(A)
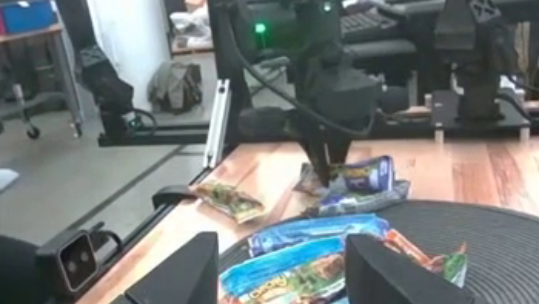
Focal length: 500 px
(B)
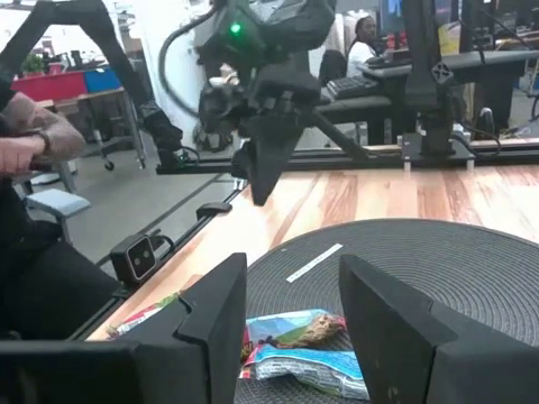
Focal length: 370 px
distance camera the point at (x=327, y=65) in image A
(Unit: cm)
52.1
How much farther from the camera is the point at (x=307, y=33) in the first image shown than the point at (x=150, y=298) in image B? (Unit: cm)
9.8
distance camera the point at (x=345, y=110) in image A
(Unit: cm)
51.9
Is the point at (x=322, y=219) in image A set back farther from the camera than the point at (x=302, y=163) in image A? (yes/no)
no
